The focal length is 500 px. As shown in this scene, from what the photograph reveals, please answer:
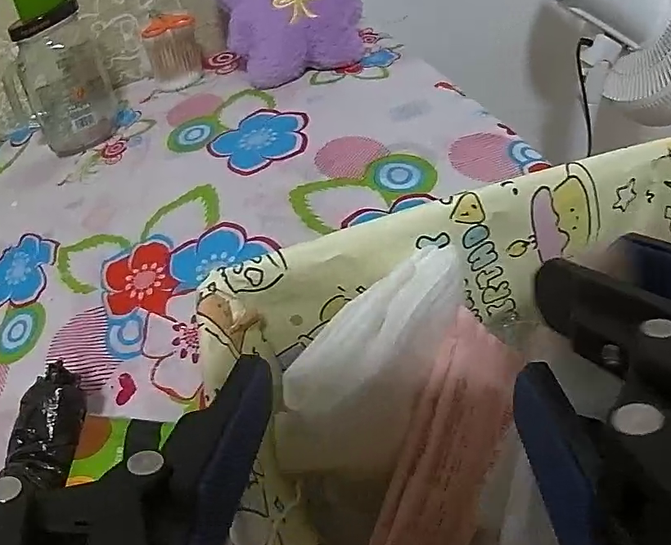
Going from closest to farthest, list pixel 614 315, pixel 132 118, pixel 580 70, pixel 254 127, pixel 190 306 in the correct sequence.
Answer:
1. pixel 614 315
2. pixel 190 306
3. pixel 254 127
4. pixel 132 118
5. pixel 580 70

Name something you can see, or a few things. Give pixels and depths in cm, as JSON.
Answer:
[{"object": "pink pack", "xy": [441, 470], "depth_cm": 13.9}]

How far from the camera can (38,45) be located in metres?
0.356

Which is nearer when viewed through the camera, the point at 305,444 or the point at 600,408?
the point at 600,408

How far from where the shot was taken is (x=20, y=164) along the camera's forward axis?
0.450m

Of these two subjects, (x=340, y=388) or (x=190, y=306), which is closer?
(x=340, y=388)

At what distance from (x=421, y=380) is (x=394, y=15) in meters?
0.586

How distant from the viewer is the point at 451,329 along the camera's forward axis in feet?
0.496

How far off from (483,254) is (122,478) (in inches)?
5.34

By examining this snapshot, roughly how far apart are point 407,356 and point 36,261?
316 millimetres

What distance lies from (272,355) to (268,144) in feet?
0.851

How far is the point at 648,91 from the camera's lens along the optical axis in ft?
1.710

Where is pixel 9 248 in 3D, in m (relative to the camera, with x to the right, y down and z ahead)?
(-0.269, -0.014, 0.351)

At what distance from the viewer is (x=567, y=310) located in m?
0.110

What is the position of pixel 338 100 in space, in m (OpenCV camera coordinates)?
(0.001, -0.149, 0.420)

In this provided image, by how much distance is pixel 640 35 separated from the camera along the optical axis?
511mm

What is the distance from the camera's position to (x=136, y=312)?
0.932ft

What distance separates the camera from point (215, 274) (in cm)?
14.9
